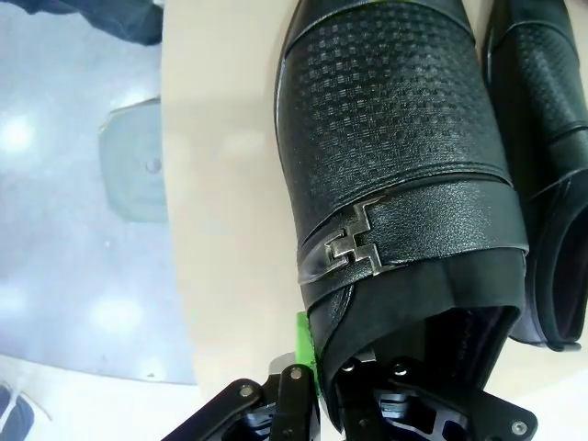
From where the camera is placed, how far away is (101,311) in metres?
1.189

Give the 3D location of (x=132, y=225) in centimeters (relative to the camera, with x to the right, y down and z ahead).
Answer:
(-58.7, -4.5, 106.6)

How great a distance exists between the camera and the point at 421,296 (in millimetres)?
91

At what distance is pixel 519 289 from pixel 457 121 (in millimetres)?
62

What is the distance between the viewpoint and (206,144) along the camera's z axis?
18.8 centimetres

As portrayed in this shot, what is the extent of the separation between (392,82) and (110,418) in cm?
191.5

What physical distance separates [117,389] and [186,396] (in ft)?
1.186

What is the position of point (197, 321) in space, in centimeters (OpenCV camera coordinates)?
(-7.7, 6.1, 23.4)

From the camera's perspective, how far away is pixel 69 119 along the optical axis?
0.904 metres

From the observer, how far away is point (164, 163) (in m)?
0.190

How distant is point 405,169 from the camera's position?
0.099 meters

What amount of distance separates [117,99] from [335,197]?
43.10 inches

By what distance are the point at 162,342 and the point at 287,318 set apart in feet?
4.013

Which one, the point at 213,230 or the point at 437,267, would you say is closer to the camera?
the point at 437,267

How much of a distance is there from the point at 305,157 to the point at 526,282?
0.485 ft

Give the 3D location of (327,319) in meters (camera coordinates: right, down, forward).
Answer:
(0.009, 0.026, 0.103)

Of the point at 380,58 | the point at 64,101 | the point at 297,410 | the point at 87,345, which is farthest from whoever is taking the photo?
the point at 87,345

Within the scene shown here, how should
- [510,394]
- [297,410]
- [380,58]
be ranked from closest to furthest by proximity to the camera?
1. [297,410]
2. [380,58]
3. [510,394]

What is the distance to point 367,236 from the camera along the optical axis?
9.8cm

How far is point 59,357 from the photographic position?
1278mm

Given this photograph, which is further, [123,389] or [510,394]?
[123,389]

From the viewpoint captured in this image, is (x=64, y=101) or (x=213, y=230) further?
(x=64, y=101)

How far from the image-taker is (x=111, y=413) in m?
1.357
